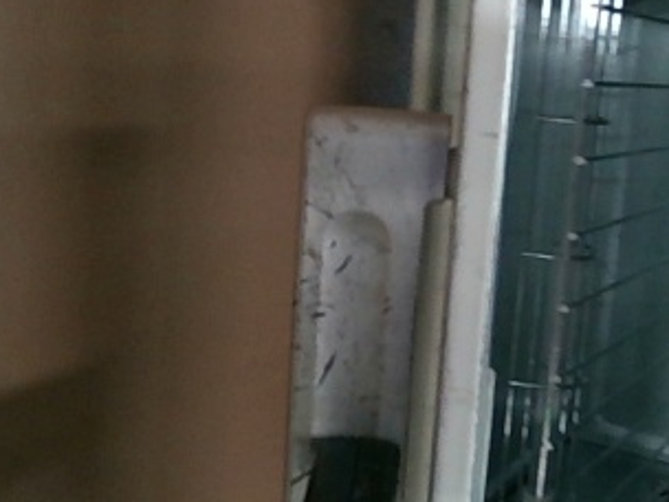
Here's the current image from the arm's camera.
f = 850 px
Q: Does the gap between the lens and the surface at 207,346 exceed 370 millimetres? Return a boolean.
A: false
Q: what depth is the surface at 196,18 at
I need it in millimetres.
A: 251 millimetres.
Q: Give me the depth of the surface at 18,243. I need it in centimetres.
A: It's 22.0 centimetres away.
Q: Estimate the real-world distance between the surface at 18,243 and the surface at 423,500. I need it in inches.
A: About 5.0 inches apart.
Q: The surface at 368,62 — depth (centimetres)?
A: It's roughly 31.9 centimetres from the lens.
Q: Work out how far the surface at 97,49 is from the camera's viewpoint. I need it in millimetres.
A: It's 226 millimetres away.
